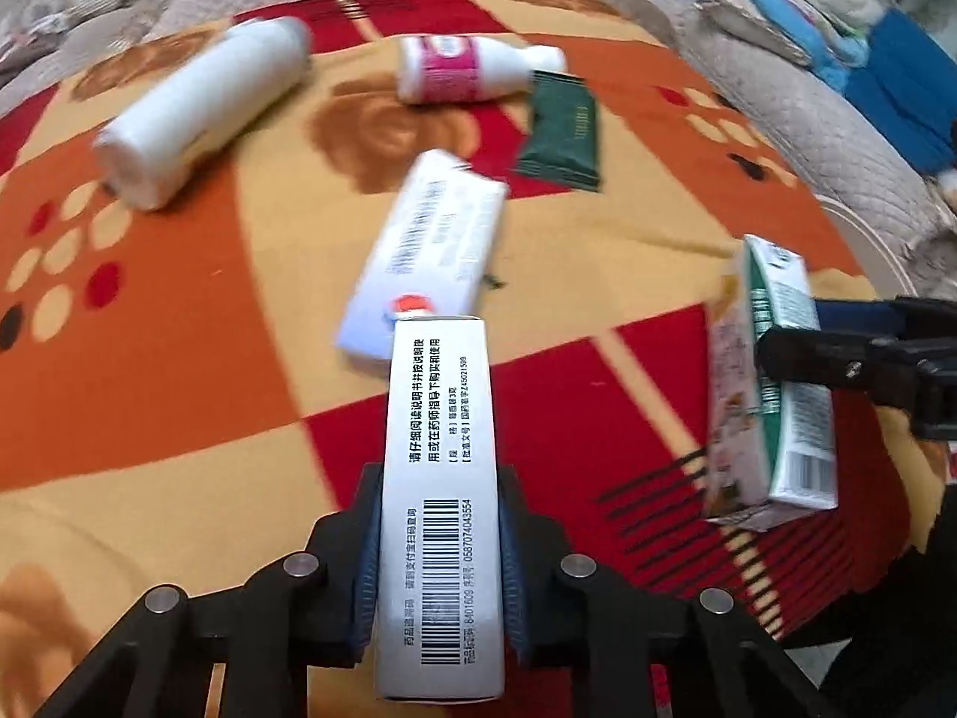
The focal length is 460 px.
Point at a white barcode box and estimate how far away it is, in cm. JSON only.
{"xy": [441, 561], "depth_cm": 9.4}
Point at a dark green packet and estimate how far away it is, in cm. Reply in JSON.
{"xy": [562, 144], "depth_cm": 23.7}
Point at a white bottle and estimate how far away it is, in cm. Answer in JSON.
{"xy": [441, 66], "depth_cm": 24.2}
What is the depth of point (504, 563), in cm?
9.2
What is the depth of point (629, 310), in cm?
20.4
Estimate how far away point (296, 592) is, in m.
0.070
